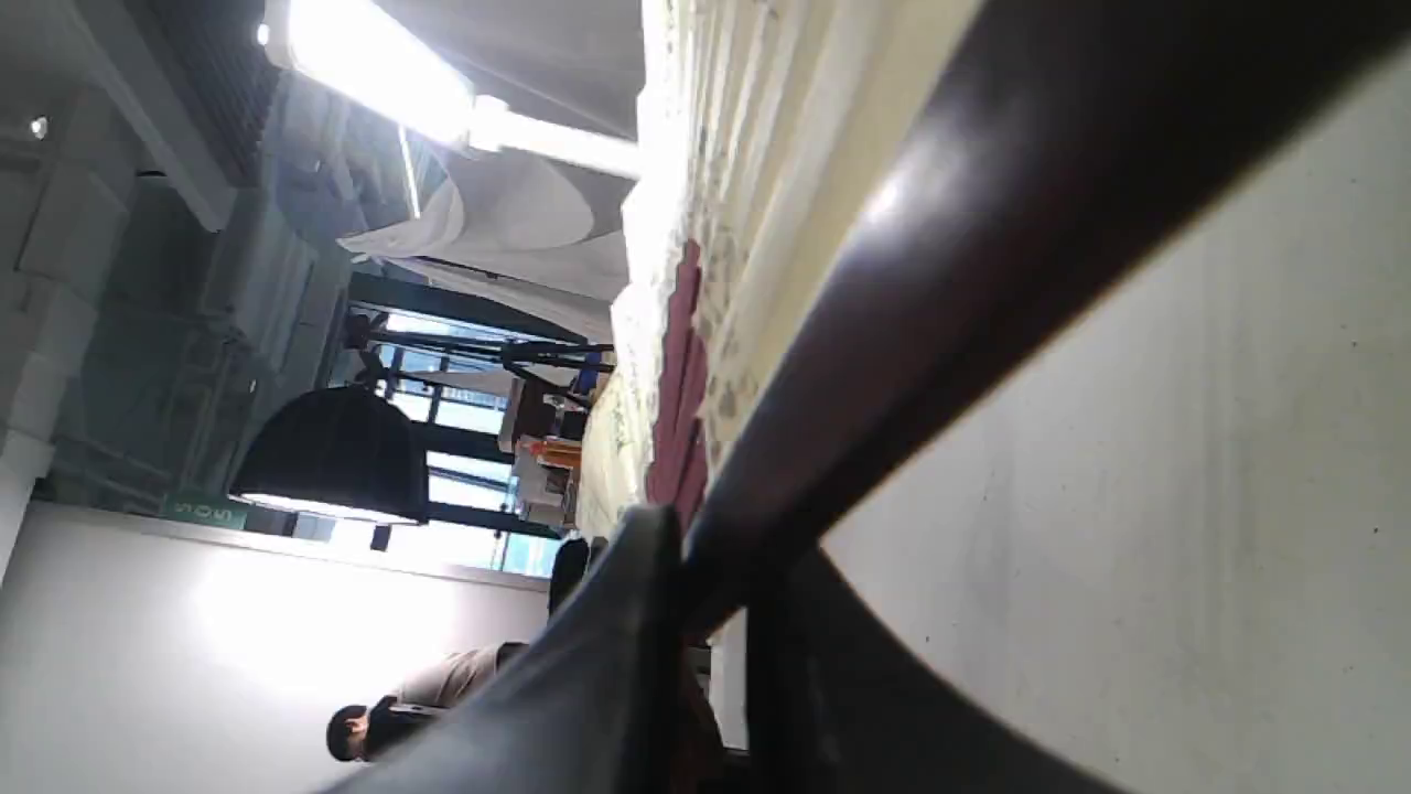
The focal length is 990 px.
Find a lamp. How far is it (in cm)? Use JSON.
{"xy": [335, 40], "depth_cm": 39.8}
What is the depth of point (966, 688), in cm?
53.8
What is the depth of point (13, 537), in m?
3.58
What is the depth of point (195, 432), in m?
4.83
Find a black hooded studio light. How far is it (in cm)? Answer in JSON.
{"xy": [335, 459], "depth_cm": 363.4}
